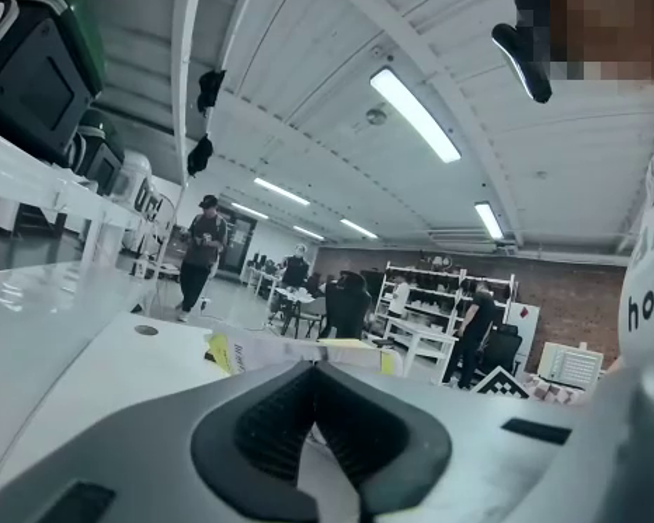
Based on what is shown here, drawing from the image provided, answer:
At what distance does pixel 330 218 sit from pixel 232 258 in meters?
2.271

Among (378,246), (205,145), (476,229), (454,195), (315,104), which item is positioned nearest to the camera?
(205,145)

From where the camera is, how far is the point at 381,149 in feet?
8.412

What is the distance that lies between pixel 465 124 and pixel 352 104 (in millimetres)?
1125

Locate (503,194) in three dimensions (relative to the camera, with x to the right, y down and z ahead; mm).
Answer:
(2322, -865, 2309)

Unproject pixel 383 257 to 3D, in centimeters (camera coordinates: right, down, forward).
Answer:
(130.2, -9.4, 481.6)

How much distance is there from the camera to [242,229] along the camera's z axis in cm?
417.5

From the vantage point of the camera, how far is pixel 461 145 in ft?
6.598

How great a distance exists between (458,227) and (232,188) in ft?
15.444

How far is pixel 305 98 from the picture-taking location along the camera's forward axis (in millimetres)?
1978

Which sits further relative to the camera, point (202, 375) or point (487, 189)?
point (487, 189)

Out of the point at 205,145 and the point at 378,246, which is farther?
the point at 378,246

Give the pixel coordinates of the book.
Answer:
(288,354)

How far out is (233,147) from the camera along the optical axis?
3.223 metres

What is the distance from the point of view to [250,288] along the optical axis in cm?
430.8

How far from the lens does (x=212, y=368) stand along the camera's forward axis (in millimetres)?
376

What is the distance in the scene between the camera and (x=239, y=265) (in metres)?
4.247

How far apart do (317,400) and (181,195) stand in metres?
1.890
